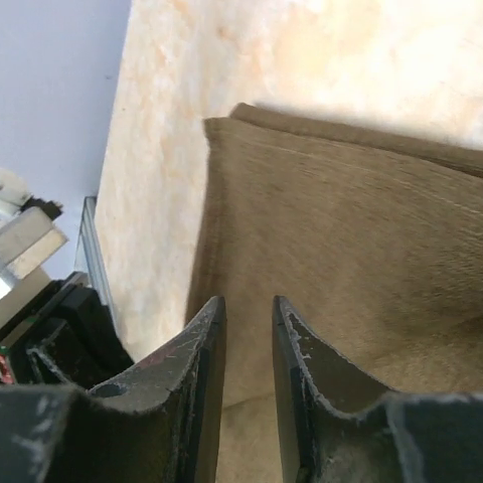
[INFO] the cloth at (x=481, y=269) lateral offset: 7 centimeters to the right
